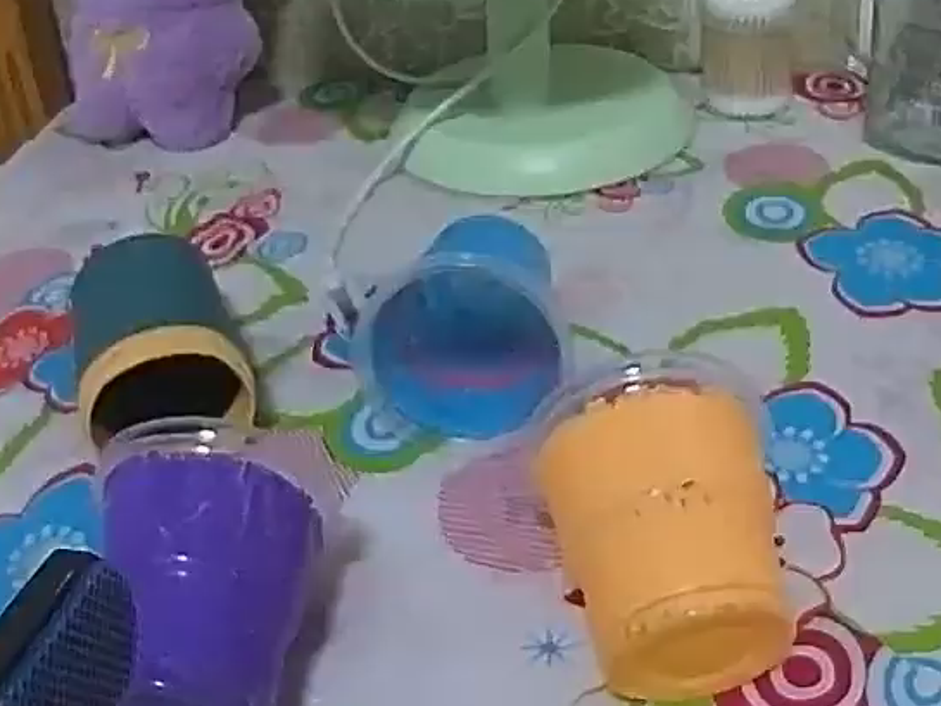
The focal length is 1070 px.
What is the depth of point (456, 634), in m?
0.311
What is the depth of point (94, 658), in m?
0.098
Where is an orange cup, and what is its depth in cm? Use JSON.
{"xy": [669, 546], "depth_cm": 27.2}
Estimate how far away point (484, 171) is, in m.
0.557
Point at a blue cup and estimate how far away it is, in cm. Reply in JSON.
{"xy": [467, 330], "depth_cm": 41.5}
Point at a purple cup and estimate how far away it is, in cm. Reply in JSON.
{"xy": [208, 589], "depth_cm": 26.0}
